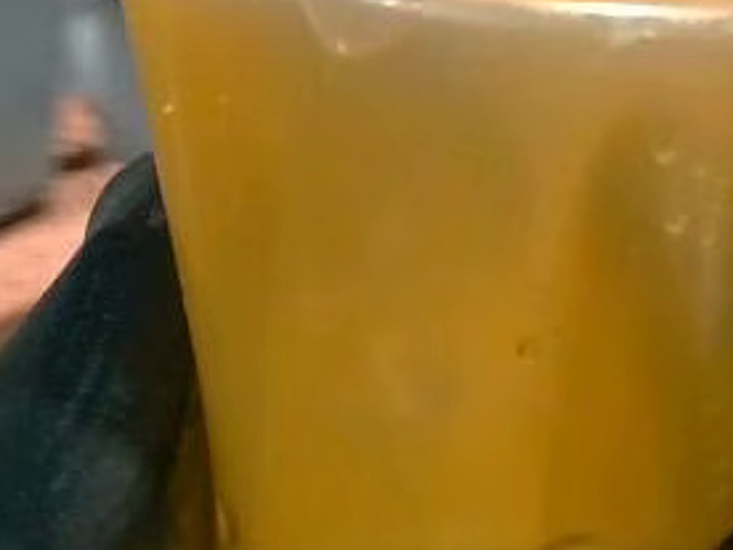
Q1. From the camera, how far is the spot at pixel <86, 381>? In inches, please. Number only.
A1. 2.4

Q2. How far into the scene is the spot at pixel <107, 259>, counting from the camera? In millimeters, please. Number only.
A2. 68

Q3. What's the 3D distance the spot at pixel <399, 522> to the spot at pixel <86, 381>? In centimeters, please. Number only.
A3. 1.9

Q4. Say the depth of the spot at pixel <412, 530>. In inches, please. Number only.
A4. 2.5

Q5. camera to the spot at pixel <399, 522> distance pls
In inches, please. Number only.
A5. 2.5

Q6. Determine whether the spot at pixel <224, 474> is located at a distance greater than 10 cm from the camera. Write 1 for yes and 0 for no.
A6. 0

